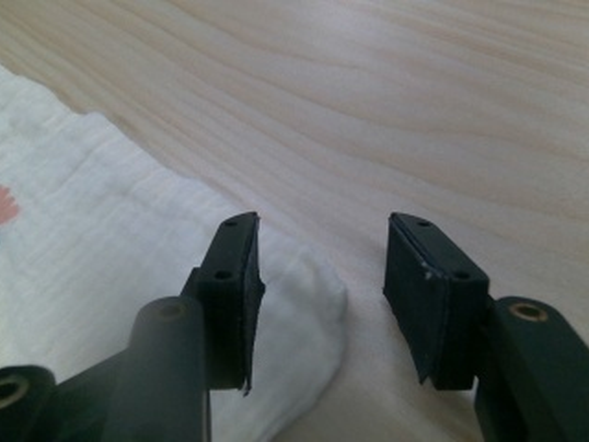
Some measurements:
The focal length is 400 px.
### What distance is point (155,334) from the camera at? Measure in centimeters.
6.2 centimeters

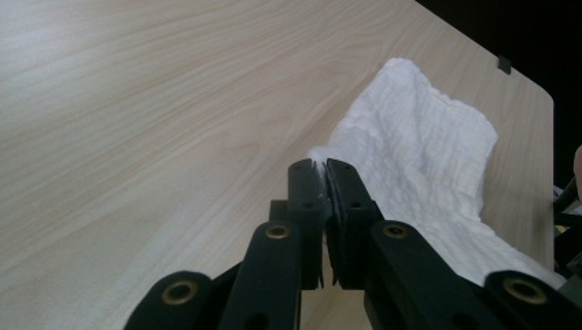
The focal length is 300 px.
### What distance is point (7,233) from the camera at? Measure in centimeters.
13.5 centimeters

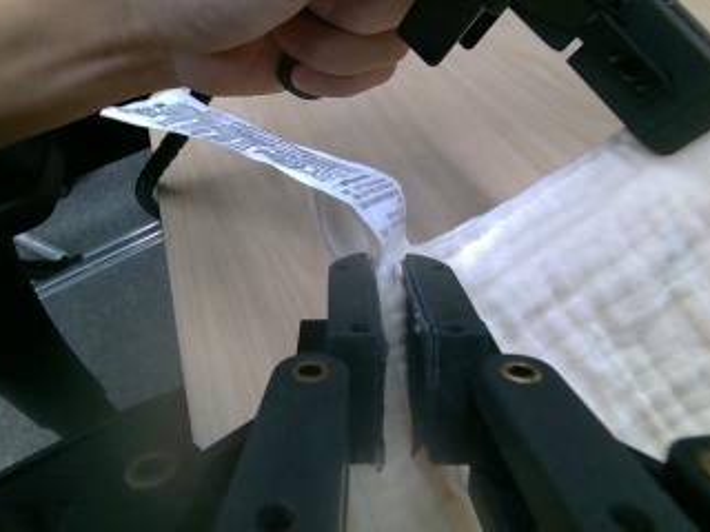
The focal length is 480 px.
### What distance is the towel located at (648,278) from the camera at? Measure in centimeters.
12.8 centimeters

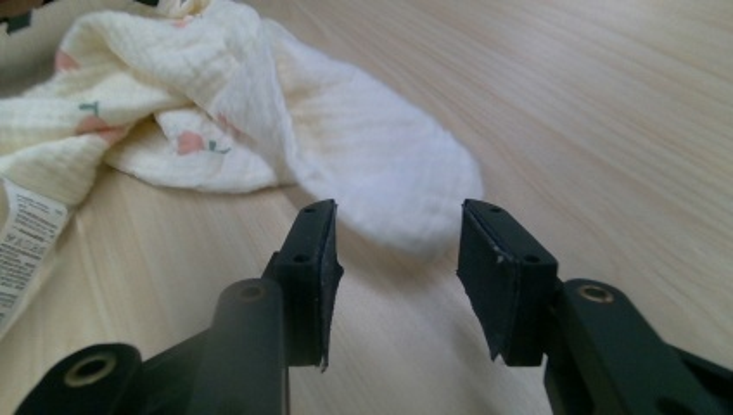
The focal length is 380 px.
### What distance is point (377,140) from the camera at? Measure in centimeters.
17.3 centimeters

